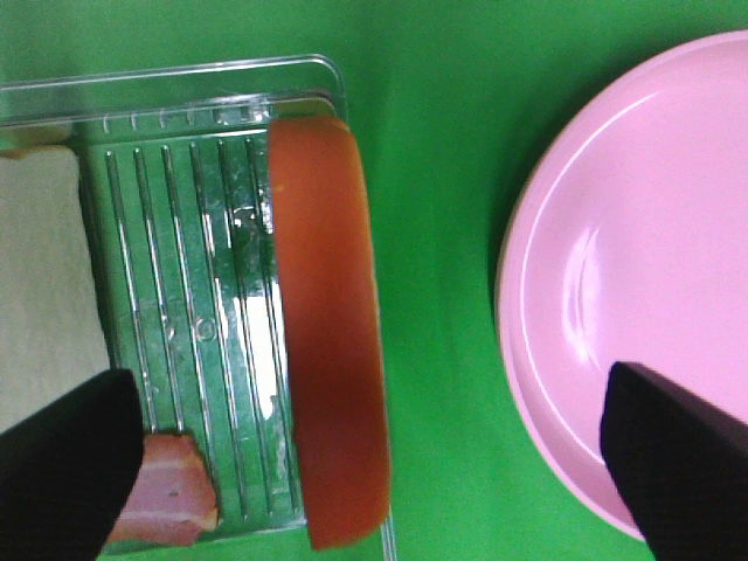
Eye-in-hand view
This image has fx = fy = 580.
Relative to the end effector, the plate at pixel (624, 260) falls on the right.
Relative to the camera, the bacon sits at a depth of 25 cm.
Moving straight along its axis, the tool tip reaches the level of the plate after 12 cm.
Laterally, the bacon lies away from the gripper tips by 8 cm left.
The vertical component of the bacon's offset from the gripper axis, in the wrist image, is 12 cm down.
